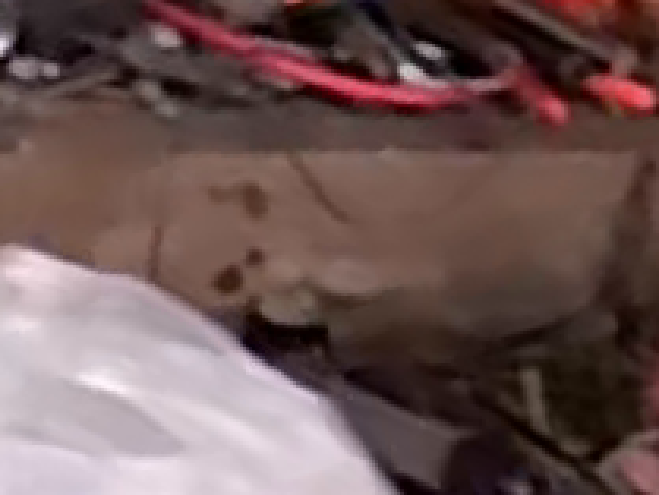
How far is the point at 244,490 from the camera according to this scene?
617 millimetres

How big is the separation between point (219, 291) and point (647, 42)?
2.029 feet

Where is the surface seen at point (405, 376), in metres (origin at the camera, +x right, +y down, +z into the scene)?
(0.073, 0.126, 2.227)

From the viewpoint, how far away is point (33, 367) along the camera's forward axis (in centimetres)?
64.7

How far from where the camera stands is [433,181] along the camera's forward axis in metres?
2.08

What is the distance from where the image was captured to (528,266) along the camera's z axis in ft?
6.80

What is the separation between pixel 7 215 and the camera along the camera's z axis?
2.12 m

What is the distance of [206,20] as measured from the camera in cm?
163.6

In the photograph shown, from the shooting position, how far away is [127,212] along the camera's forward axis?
84.26 inches

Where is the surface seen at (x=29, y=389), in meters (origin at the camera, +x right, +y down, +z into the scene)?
(-0.085, 0.040, 0.643)

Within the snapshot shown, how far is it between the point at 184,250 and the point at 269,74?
0.63m

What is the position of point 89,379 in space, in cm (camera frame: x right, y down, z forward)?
(-6.8, 3.8, 64.3)

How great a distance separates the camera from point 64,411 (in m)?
0.64

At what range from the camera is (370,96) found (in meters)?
1.65
